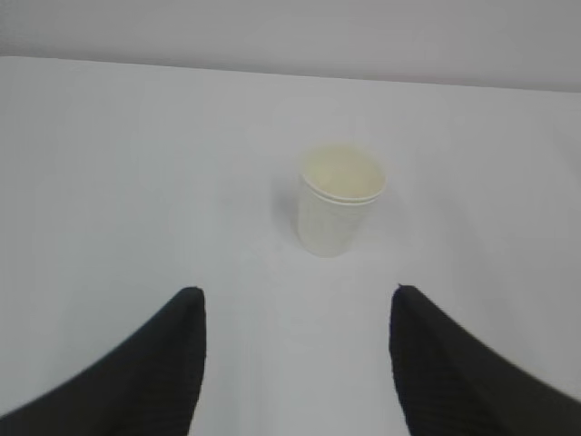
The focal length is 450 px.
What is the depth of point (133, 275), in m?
0.374
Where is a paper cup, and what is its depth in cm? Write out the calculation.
Position in the image: (341, 179)
Edge pixels: (302, 244), (357, 149)
Span in pixels = sqrt((357 - 302)^2 + (244 - 149)^2) = 110 px
Physical span: about 9.9 cm
Distance from the camera = focal length * physical span / span in pixels = 450 * 9.9 / 110 = 40.5 cm
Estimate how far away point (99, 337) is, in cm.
33.5
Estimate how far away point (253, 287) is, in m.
0.381
